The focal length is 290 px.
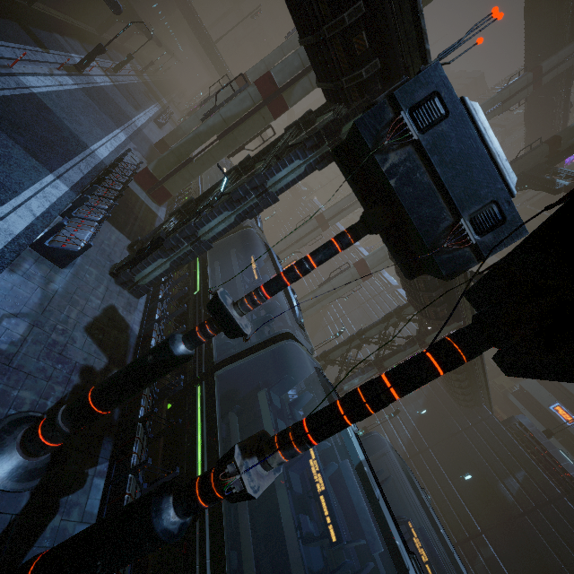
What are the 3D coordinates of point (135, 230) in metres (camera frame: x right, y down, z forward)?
(-7.51, -2.83, 14.27)

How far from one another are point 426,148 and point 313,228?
3106 centimetres

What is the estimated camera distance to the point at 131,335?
386 inches

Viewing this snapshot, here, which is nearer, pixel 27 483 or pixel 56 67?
pixel 27 483

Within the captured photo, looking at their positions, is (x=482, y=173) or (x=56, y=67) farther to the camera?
(x=56, y=67)

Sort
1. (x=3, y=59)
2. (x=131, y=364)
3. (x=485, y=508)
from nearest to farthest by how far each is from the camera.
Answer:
(x=131, y=364) < (x=3, y=59) < (x=485, y=508)

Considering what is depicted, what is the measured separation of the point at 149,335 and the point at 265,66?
25.2m

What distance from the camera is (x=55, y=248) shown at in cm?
843

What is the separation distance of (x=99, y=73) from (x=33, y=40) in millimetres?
8307

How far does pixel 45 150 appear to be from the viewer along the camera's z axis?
453 inches

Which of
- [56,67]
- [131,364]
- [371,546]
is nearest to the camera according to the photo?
[131,364]

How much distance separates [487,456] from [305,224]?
2750 cm

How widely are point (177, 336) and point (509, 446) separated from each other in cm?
2866

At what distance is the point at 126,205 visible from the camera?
14.8 m

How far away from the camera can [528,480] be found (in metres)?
20.9

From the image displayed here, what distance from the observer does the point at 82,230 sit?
969cm

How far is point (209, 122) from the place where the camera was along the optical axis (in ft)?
54.9

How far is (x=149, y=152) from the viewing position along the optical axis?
2361 cm

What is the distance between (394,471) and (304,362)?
23.0 m

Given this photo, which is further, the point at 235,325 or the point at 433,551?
the point at 433,551

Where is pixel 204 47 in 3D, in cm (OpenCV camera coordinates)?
(-1393, -4073, 4872)

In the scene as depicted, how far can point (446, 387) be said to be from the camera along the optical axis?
25.5 metres

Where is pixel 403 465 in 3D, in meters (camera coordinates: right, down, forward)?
(4.68, 7.17, 11.55)
